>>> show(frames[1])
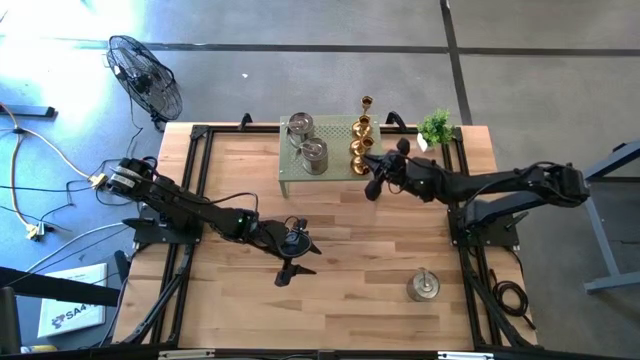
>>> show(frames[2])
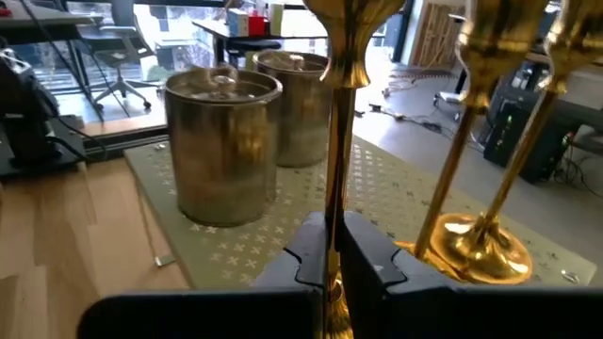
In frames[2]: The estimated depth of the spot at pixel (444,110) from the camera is 354.9 centimeters.
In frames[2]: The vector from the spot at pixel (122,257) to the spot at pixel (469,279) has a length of 37.3 centimeters.
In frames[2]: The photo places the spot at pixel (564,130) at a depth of 214.9 centimeters.
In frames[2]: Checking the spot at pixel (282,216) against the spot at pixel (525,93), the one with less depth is the spot at pixel (282,216).
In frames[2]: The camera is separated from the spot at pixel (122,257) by 36.6 centimeters.
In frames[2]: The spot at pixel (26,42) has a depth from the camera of 86.0 centimeters.
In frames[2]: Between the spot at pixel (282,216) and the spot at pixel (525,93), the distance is 304.4 centimeters.
